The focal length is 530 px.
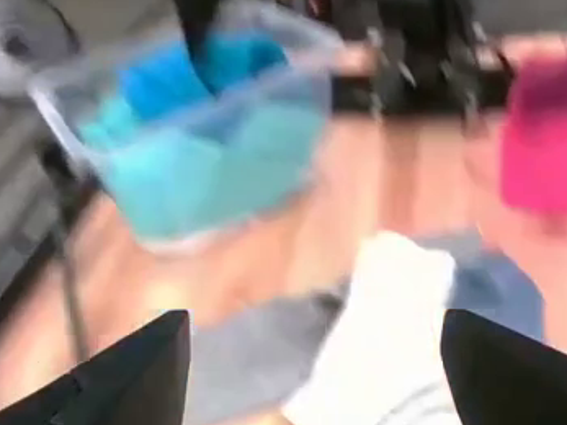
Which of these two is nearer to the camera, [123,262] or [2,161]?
[123,262]

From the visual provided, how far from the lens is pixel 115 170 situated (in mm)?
449

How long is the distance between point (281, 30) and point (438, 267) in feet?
0.893

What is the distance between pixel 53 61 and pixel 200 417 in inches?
105.62

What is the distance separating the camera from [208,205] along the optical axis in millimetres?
490

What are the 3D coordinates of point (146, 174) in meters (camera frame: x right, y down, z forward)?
(-0.118, -0.033, 0.457)

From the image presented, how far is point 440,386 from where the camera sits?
1.196ft

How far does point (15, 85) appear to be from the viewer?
8.635 ft

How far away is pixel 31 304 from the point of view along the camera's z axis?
0.489 m

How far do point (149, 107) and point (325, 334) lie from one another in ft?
0.834

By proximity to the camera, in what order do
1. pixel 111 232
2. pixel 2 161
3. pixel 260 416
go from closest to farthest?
1. pixel 260 416
2. pixel 111 232
3. pixel 2 161

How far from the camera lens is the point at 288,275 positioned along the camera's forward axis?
0.475 metres

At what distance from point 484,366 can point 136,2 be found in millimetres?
4024

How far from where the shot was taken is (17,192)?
2176mm

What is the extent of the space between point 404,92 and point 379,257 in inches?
10.79

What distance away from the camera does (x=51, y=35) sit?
260.9 cm

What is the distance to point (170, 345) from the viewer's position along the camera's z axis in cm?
8.6

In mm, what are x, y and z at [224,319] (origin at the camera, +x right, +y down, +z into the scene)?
(-50, 91, 443)

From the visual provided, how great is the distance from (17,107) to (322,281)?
9.183ft

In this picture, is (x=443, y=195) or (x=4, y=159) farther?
(x=4, y=159)

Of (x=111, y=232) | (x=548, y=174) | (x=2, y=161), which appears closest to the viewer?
(x=548, y=174)

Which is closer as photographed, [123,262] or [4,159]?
[123,262]

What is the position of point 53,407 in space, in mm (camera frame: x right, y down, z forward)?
(-28, 24, 63)
